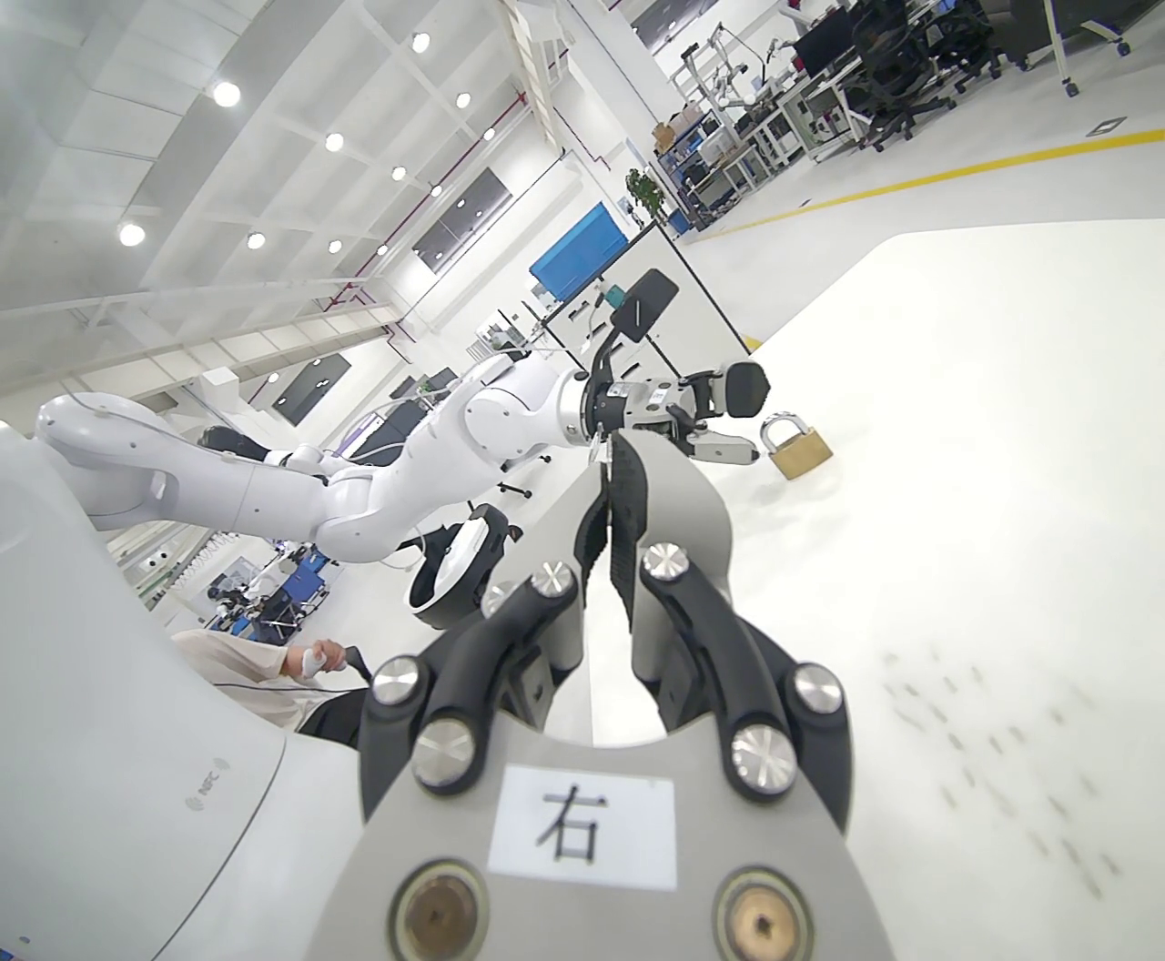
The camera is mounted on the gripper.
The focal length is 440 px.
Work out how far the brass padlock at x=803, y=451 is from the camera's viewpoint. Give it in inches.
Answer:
approx. 14.8 inches
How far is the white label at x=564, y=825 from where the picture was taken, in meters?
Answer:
approx. 0.050 meters
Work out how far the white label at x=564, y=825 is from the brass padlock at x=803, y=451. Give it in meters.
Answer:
approx. 0.381 meters
